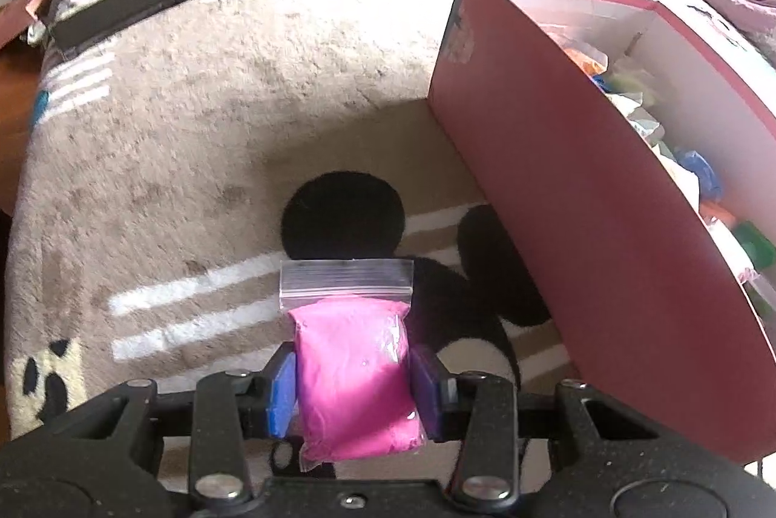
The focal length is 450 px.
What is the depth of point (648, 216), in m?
0.144
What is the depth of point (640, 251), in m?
0.152
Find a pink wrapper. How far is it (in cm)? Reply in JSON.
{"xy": [356, 402], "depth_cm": 12.5}
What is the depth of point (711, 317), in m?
0.121
